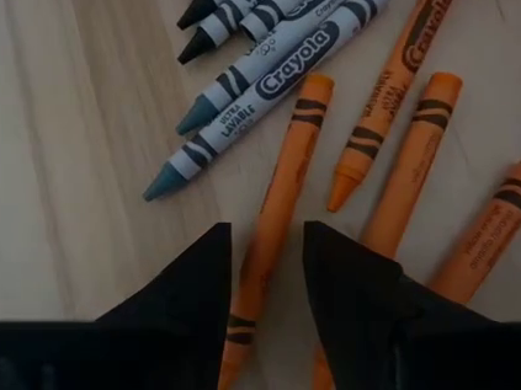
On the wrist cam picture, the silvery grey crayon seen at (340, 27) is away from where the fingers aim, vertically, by 5.5 centimetres up.
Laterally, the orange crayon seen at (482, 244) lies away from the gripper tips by 4.8 centimetres right.
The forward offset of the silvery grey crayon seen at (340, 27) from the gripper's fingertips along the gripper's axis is 1.7 centimetres.
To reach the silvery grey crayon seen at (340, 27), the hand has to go right.
